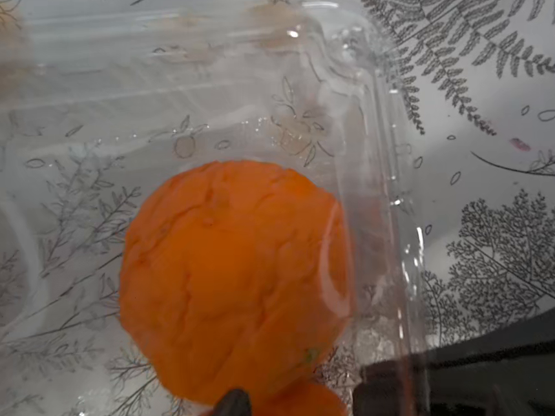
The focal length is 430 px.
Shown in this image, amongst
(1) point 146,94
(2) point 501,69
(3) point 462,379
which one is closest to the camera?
(3) point 462,379

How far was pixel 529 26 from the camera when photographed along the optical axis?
0.488 ft

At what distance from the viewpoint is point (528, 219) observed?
154 millimetres

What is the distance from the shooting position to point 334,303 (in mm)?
134

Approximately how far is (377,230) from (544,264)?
0.066 metres

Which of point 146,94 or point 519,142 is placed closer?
point 519,142

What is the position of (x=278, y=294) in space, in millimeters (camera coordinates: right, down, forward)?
(2, 22, 129)

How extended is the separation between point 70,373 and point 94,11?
129 millimetres

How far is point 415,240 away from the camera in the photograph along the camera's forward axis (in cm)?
16.2

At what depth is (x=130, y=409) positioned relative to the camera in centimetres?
18.6

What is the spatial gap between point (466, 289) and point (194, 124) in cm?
12.0

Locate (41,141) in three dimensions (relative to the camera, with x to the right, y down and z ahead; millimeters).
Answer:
(-87, -25, 186)

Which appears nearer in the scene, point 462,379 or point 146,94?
point 462,379

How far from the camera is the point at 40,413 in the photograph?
0.630ft

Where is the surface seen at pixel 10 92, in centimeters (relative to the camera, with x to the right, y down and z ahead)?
(-9.9, -4.3, 18.7)

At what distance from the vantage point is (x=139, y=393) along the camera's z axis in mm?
185

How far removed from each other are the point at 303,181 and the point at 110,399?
0.366 feet

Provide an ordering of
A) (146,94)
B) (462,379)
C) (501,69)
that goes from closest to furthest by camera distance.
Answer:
(462,379) → (501,69) → (146,94)

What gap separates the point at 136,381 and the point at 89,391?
0.018 m

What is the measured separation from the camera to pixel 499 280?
0.516 feet

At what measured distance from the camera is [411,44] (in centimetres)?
15.8

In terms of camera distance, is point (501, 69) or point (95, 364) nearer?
point (501, 69)

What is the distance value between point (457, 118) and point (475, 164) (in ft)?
0.059
